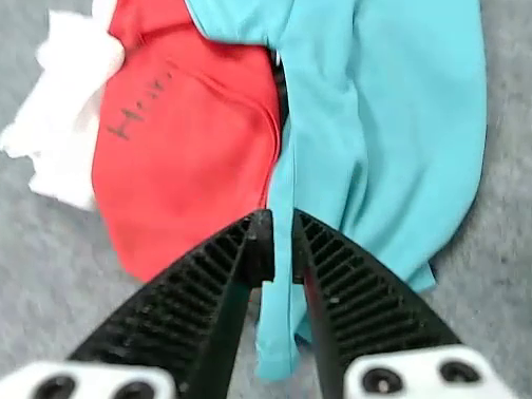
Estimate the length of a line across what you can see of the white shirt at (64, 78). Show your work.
Physical span ≈ 13.4 cm
Edges: (41, 195), (77, 13)
Apparent span = √((77 - 41)² + (195 - 13)²) = 186 px
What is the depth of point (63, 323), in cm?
31.5
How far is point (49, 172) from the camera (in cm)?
31.5
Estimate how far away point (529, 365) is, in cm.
27.0
